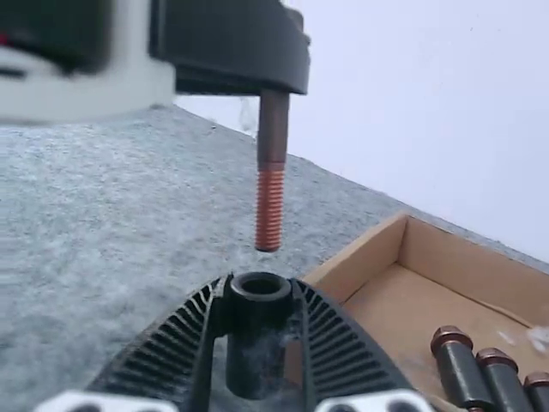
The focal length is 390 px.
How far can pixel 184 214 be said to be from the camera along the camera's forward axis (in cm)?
29.3

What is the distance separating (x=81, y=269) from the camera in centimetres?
21.4

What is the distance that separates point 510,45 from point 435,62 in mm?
61

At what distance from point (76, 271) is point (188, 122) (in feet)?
1.105

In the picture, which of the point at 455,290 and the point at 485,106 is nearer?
the point at 455,290

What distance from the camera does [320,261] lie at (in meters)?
0.270

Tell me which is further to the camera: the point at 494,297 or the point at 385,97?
the point at 385,97

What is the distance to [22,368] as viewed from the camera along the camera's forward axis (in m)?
0.155

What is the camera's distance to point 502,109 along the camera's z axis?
1.101ft

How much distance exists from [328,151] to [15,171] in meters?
0.299

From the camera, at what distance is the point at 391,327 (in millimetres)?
217

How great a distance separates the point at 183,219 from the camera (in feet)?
0.937

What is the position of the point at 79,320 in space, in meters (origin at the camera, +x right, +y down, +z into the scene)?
(-0.096, 0.054, 0.182)

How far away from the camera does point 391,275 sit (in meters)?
0.264

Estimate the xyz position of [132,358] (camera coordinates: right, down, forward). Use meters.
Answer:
(-0.032, 0.032, 0.083)

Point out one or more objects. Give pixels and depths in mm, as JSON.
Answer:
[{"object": "sleeve", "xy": [256, 339], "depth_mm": 114}, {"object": "bolt", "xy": [272, 184], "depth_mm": 121}]

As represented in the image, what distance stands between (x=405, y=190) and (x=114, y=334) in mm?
312
